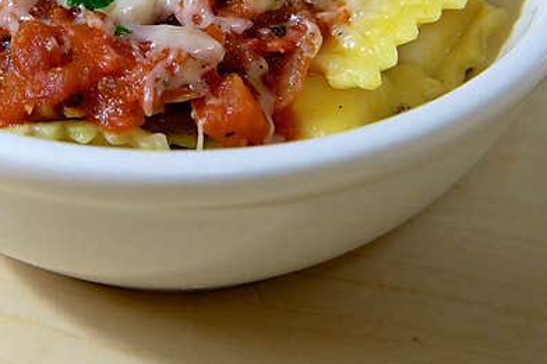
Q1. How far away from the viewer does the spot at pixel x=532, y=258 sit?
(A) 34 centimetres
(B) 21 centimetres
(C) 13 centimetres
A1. A

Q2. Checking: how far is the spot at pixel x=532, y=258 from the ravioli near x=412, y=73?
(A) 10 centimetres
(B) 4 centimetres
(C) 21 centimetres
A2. B

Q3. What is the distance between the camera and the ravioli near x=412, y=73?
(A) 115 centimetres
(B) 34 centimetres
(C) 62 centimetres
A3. B

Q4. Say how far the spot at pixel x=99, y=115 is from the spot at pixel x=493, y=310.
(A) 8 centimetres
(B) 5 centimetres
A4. A

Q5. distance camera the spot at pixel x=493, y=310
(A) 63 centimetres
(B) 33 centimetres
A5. B

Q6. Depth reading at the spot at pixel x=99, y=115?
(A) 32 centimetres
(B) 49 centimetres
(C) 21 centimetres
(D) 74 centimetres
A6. A

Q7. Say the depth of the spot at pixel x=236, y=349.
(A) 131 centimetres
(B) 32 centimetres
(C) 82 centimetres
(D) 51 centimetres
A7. B

